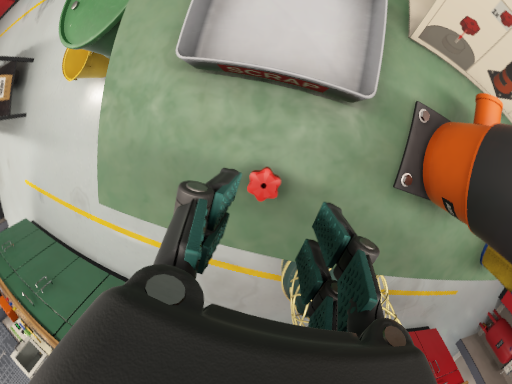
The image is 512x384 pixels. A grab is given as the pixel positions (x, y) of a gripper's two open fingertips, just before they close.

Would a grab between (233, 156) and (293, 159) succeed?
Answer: No

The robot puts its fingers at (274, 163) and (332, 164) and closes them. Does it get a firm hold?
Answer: No

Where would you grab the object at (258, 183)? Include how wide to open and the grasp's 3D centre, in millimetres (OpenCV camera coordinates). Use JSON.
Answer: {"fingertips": [[241, 177], [287, 187]], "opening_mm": 55, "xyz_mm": [10, -12, 243]}

